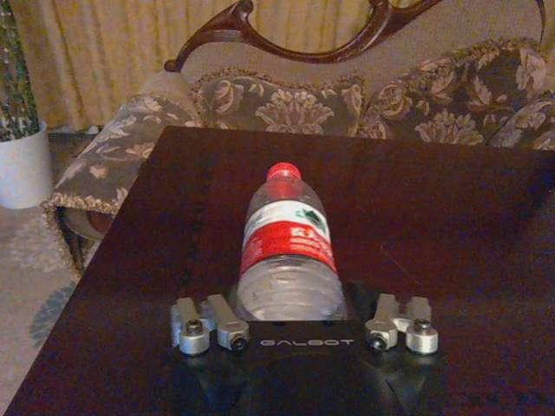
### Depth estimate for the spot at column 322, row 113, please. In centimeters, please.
138.9 centimetres.

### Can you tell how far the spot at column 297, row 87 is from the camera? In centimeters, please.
140.0 centimetres or so.

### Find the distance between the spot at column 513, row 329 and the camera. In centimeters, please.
The spot at column 513, row 329 sits about 25.0 centimetres away.

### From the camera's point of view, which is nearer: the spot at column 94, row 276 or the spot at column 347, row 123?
The spot at column 94, row 276 is closest.

